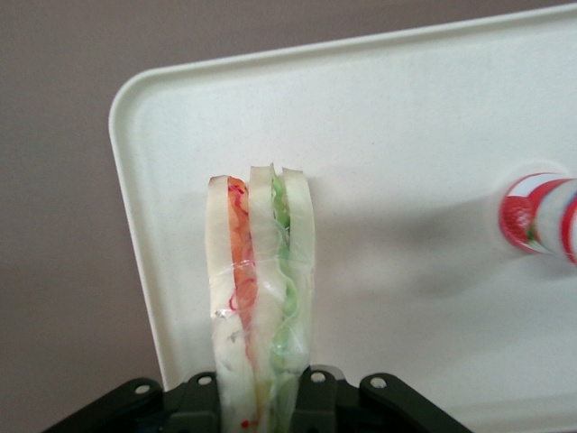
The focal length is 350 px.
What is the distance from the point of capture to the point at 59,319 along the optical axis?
23.8 centimetres

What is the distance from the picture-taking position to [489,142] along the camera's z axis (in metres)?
0.213

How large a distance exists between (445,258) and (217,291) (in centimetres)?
15.3

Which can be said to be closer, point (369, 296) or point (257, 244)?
point (257, 244)

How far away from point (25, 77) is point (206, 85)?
0.373 ft

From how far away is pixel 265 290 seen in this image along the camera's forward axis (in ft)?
0.467

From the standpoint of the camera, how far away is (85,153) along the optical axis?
0.727 feet

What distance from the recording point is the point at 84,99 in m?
0.217

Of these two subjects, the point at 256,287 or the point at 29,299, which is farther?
the point at 29,299

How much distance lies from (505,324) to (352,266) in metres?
0.110

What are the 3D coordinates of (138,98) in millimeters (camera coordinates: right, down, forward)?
(-92, -74, 210)

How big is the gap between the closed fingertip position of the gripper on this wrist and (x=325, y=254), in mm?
76

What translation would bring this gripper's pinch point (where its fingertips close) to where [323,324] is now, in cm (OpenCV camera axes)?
(3.3, 1.5, 6.7)

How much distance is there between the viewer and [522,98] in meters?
0.208

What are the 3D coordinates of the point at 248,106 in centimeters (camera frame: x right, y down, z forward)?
(-2.6, -7.0, 21.2)

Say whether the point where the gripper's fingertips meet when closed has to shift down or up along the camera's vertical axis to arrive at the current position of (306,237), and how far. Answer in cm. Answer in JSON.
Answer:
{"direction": "up", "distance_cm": 4.5}

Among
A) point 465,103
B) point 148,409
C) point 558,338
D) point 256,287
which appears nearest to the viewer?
point 148,409

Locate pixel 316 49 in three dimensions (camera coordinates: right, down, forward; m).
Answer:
(0.015, -0.100, 0.203)

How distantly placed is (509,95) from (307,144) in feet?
0.408

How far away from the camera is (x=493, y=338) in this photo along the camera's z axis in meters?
0.232

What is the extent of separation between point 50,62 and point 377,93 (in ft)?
0.658

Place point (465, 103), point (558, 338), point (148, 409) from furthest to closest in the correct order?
point (558, 338) → point (465, 103) → point (148, 409)

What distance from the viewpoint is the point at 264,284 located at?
144 millimetres

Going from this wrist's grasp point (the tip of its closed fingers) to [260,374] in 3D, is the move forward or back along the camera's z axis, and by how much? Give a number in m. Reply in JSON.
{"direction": "back", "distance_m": 0.039}

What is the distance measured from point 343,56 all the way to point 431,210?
0.108 meters

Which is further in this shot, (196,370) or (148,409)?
(196,370)

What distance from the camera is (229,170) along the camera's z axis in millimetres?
217
